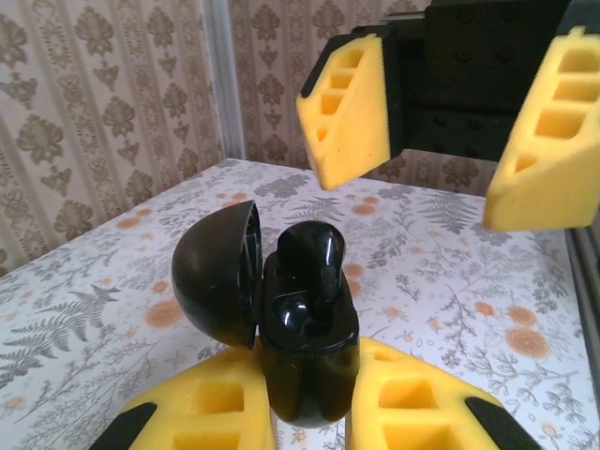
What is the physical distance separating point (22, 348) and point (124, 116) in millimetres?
422

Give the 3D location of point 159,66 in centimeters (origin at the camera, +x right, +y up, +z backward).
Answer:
(-27.8, 30.9, -70.2)

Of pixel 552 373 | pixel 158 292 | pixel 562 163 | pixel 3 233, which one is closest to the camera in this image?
pixel 562 163

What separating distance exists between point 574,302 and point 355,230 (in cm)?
29.5

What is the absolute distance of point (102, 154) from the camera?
631 millimetres

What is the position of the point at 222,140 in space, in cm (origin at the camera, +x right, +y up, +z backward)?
(-20.1, 21.4, -91.2)

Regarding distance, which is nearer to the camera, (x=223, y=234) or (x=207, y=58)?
(x=223, y=234)

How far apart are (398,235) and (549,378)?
0.893 ft

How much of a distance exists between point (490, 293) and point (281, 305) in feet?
1.431

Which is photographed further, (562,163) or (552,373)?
(552,373)

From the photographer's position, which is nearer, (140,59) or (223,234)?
(223,234)

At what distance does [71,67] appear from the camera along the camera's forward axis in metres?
0.556

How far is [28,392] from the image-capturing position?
34.6 cm

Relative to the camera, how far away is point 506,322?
40.0cm

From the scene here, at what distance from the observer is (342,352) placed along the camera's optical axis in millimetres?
66

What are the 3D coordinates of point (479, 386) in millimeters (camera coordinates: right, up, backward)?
(162, -148, -332)

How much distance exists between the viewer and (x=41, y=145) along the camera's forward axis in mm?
539

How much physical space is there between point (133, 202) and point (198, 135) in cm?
22.4

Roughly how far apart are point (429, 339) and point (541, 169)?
32.7cm

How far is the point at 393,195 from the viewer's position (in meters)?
0.687

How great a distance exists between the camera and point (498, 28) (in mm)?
137

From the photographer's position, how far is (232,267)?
0.214 ft

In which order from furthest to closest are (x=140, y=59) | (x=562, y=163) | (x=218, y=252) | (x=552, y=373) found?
(x=140, y=59)
(x=552, y=373)
(x=562, y=163)
(x=218, y=252)
